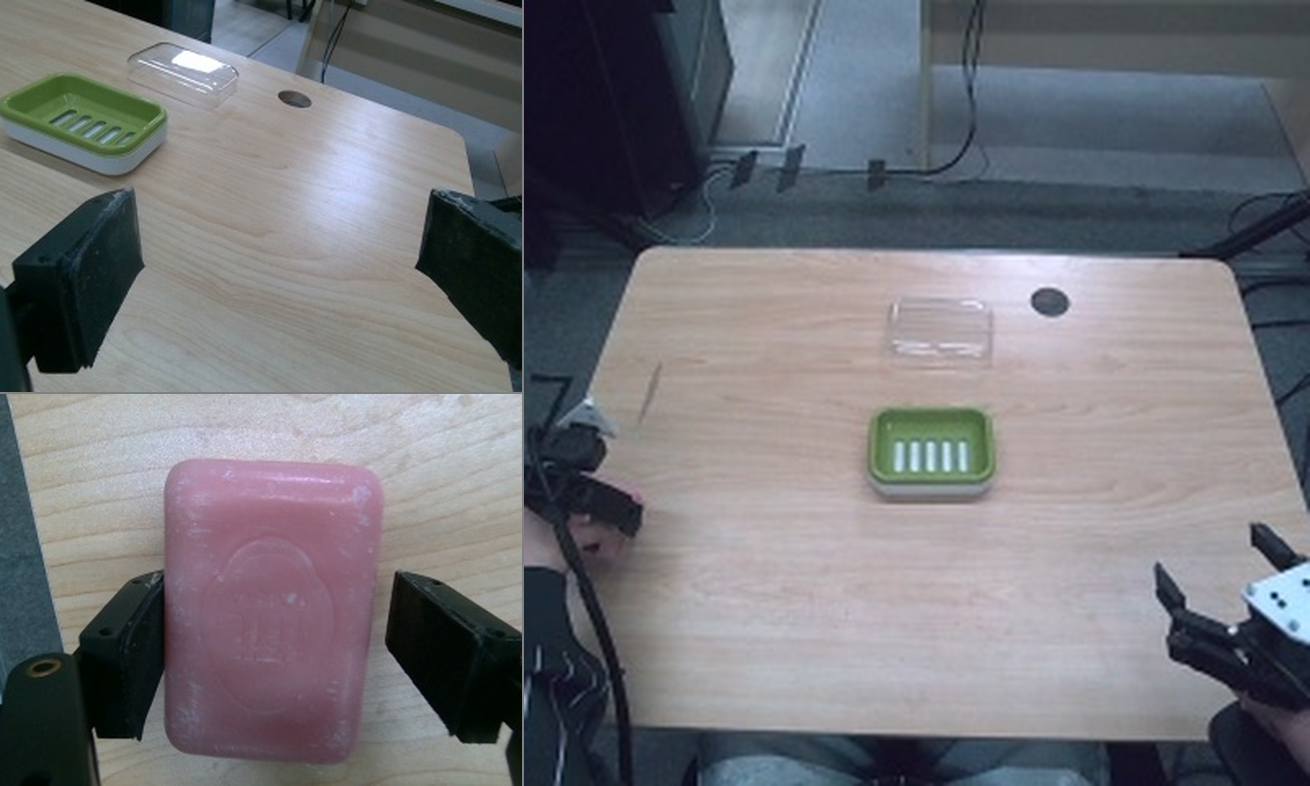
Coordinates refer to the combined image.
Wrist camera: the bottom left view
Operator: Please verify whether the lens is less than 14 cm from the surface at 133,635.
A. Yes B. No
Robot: A.
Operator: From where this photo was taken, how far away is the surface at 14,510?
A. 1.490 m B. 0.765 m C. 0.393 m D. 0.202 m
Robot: B.
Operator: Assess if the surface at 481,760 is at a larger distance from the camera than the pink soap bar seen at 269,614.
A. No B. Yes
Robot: B.
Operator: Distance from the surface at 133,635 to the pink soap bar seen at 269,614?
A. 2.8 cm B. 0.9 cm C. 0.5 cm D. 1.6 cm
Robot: A.
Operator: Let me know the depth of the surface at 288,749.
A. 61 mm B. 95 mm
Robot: B.
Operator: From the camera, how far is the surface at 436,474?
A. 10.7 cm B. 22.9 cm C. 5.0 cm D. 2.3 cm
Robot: A.
